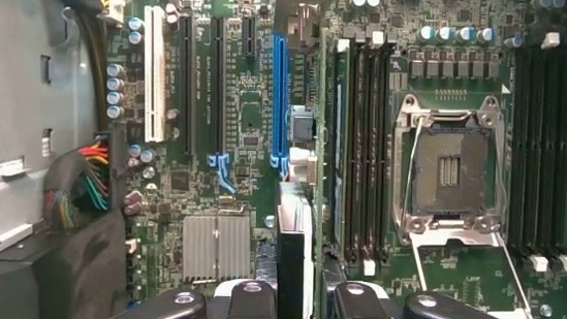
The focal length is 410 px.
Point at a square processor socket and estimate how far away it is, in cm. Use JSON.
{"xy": [450, 165], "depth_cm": 27.6}
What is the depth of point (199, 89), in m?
0.269
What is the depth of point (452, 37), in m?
0.271
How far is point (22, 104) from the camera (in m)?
0.190
